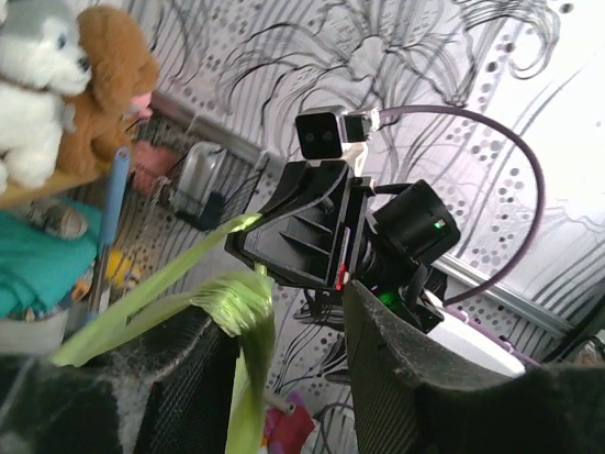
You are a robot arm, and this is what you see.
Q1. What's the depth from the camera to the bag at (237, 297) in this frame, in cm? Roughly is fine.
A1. 13 centimeters

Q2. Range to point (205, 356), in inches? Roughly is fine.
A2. 3 inches

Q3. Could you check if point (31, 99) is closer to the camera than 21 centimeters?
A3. nope

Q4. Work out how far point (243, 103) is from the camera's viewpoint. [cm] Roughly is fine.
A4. 85 centimeters

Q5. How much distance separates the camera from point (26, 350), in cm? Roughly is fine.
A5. 67 centimeters

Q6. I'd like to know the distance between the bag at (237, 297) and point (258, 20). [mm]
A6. 790 millimeters

